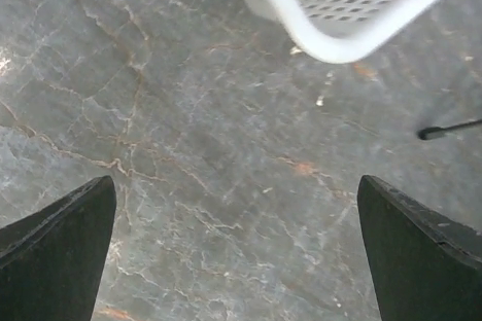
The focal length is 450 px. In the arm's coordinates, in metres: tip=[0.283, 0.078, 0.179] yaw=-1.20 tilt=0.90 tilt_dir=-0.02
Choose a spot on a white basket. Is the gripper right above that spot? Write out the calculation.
White basket: at (342, 9)
Where the gripper would land: (127, 144)
Offset right in the image ≈ 0.125 m
Offset up in the image ≈ 0.087 m
Image right, in the arm's axes = (cos(yaw), sin(yaw)) = (cos(-1.20), sin(-1.20)) = (0.362, -0.932)
Image up, in the arm's axes = (-sin(yaw), cos(yaw)) = (0.932, 0.362)
Move = offset right * image right + offset up * image up = 0.125 * (0.362, -0.932) + 0.087 * (0.932, 0.362) = (0.126, -0.085) m
Target = tip + move = (0.283, 0.078) + (0.126, -0.085) = (0.409, -0.007) m
Length of the move = sqrt(0.126^2 + (-0.085)^2) = 0.152 m
Lined up (within 0.02 m)? 0.152 >= 0.02, so no
